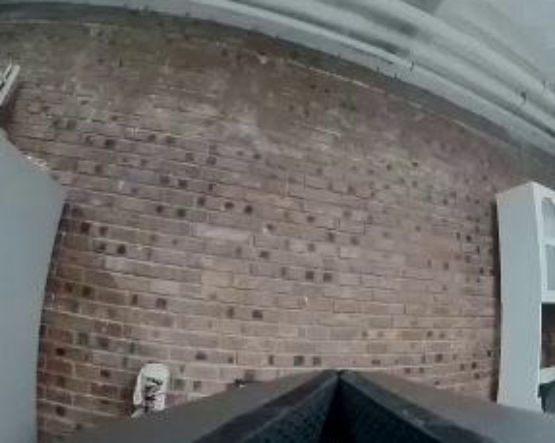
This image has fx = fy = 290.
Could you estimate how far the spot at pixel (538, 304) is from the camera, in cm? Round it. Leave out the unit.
103
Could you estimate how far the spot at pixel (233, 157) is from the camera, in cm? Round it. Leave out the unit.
122
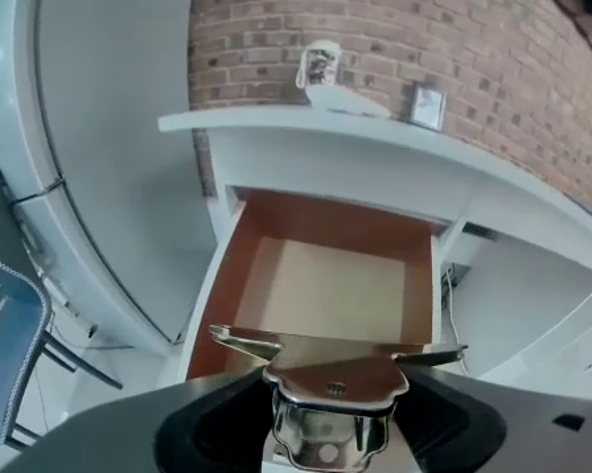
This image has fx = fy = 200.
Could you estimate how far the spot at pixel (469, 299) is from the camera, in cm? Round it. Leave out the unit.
59
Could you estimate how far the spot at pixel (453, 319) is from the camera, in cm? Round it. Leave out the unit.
64
